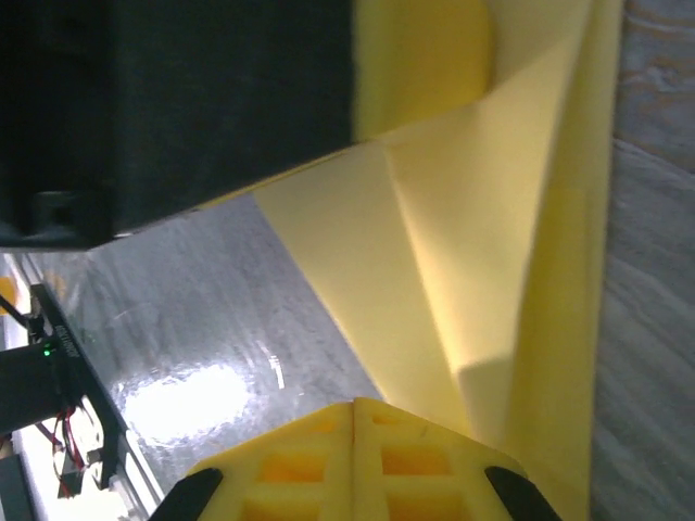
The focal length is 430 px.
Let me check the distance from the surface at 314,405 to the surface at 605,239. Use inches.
Approx. 3.8 in
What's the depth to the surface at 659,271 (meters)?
Approx. 0.069 m
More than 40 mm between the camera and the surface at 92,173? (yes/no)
Yes
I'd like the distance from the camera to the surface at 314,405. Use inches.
Approx. 5.4 in
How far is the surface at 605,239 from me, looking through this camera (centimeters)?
Approx. 7.4 cm
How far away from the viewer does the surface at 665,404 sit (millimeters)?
Approx. 71 mm
